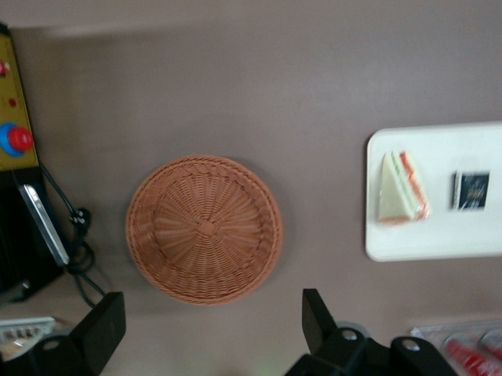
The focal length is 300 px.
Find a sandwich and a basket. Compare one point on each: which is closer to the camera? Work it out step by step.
Sandwich: pixel (403, 204), depth: about 52.6 cm
Basket: pixel (205, 225), depth: about 61.3 cm
Compare the depths: 52.6 < 61.3
Closer: sandwich
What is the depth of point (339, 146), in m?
0.595
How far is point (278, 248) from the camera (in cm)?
57.4
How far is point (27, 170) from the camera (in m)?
0.555
